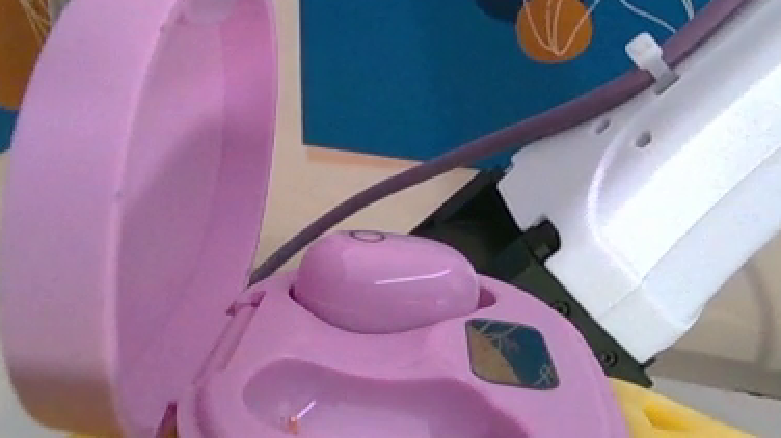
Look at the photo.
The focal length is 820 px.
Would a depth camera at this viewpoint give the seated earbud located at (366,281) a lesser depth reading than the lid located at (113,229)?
No.

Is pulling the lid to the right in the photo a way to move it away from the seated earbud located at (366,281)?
No.

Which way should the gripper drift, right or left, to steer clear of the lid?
Right.

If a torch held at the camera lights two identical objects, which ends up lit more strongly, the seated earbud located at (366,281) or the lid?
The lid.

